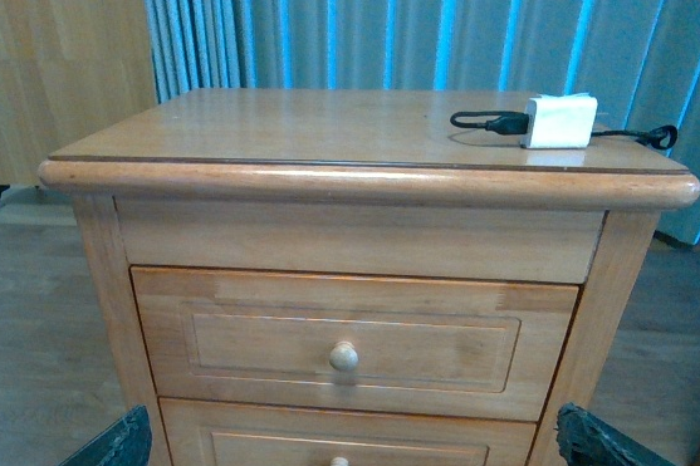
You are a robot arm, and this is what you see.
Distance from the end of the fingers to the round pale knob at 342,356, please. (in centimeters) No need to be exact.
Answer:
Approx. 33 cm
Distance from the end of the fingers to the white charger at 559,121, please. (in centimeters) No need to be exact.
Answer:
Approx. 37 cm
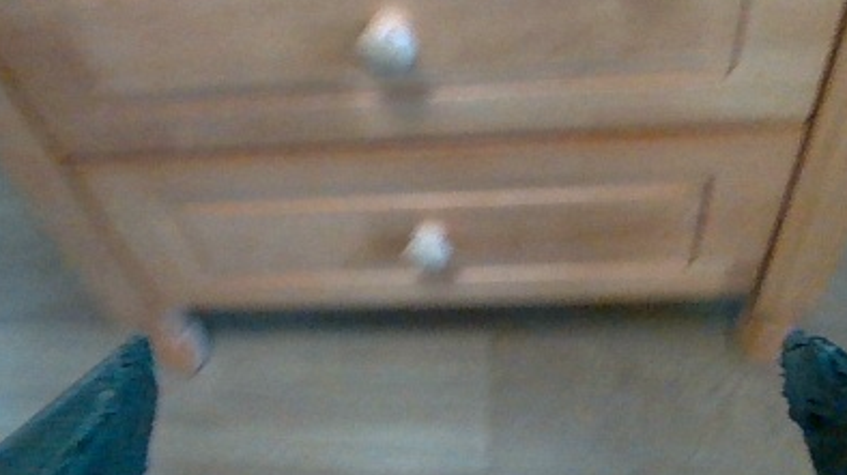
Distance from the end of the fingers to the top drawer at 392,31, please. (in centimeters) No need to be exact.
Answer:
Approx. 26 cm
